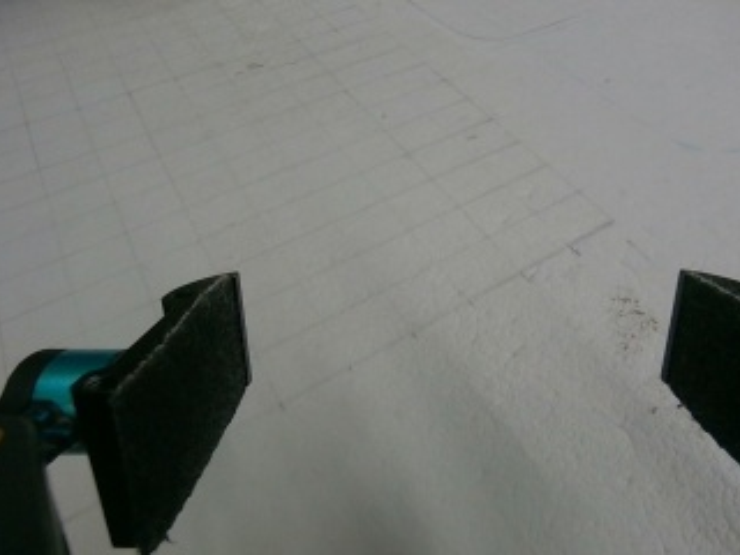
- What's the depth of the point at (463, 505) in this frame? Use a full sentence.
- As far as I can tell, the point at (463, 505) is 135 mm from the camera.
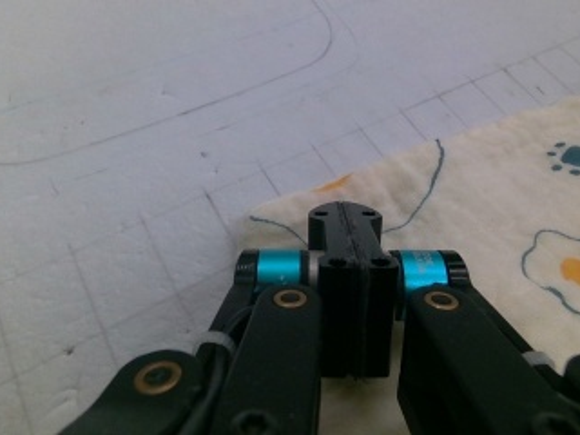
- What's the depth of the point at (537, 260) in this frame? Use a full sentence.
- As far as I can tell, the point at (537, 260) is 123 mm from the camera.
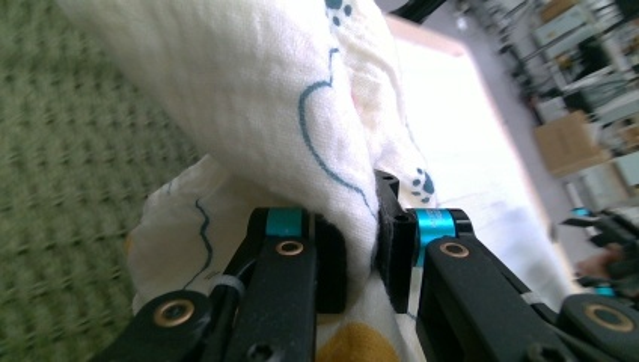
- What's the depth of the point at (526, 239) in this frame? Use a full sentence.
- As far as I can tell, the point at (526, 239) is 540 mm from the camera.
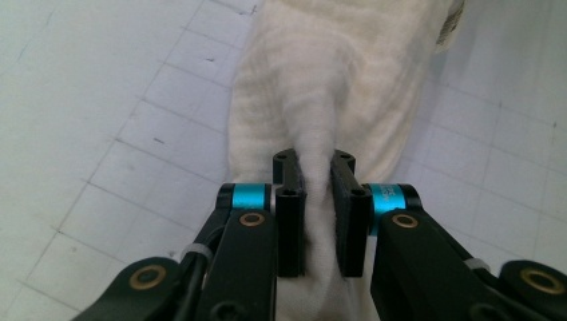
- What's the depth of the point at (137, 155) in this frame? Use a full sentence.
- As far as I can tell, the point at (137, 155) is 116 mm from the camera.
